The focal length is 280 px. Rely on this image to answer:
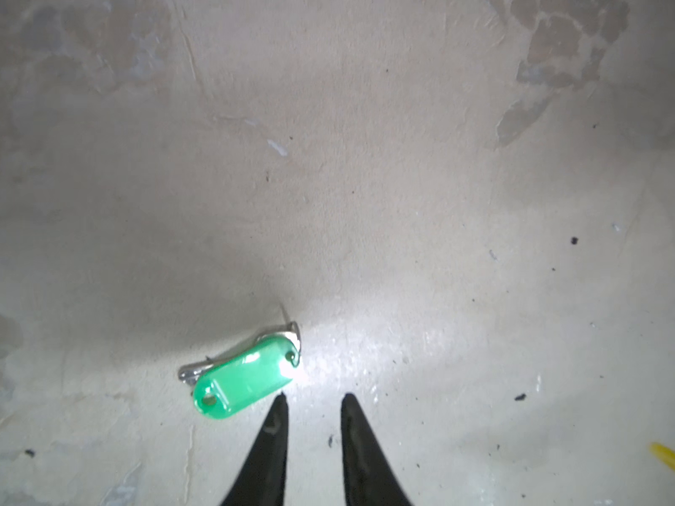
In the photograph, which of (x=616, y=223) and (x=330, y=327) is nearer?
(x=330, y=327)

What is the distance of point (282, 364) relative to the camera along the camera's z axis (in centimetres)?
12.6

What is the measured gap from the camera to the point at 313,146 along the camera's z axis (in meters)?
0.12

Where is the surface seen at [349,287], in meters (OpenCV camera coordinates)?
(0.004, 0.015, 0.134)

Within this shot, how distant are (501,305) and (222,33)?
0.18 meters

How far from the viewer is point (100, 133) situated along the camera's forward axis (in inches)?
3.90

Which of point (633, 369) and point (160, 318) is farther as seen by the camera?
point (633, 369)

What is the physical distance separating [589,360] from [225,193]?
0.718 ft

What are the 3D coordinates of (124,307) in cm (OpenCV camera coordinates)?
(-8.7, 2.1, 11.0)

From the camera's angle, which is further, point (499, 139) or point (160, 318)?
point (499, 139)

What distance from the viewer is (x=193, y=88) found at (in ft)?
0.34

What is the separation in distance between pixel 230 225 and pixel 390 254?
0.07m

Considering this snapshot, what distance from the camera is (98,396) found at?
11.2 cm

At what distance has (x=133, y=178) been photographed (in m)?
0.10

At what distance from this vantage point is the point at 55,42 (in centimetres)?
9.1

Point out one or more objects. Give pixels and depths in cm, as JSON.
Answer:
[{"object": "green tag", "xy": [245, 378], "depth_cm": 12.4}]

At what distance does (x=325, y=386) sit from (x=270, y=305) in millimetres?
47

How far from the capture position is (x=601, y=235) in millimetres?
169
